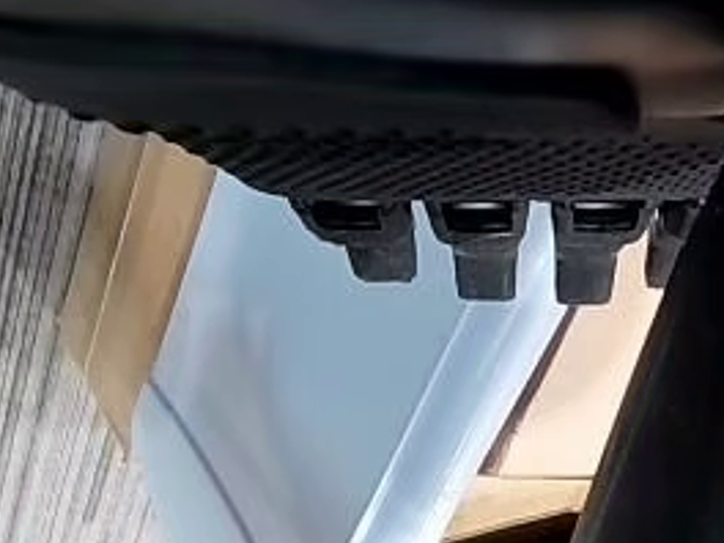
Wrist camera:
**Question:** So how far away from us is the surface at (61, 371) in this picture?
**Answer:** approx. 762 millimetres

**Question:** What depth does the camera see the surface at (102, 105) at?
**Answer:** approx. 71 millimetres

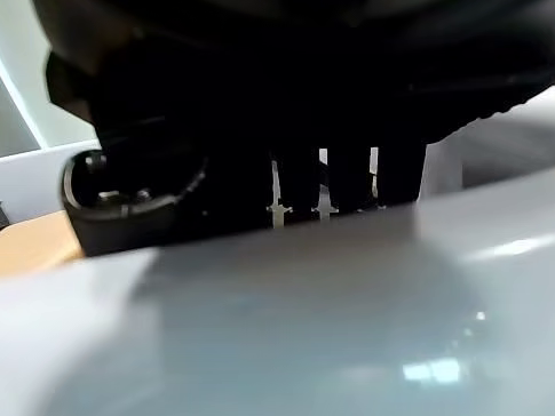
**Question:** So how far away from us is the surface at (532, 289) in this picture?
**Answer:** approx. 60 millimetres

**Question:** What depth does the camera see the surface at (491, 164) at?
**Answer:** approx. 114 millimetres

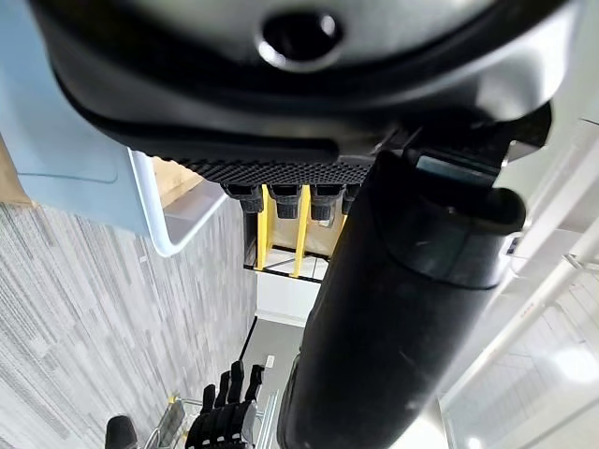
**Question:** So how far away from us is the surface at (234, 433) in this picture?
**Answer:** approx. 355 millimetres

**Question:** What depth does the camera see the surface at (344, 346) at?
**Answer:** approx. 67 millimetres

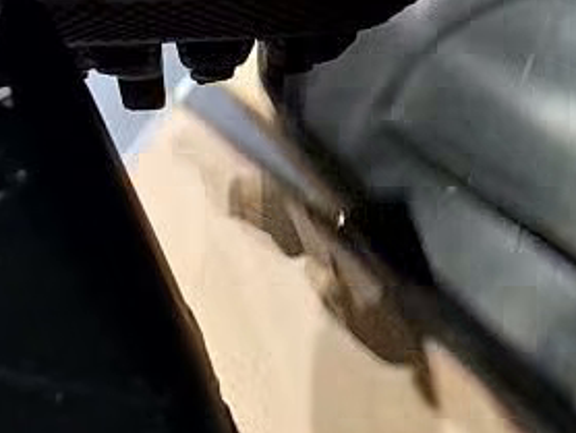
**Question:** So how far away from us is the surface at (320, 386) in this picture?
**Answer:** approx. 179 millimetres

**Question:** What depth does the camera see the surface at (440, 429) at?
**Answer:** approx. 161 millimetres

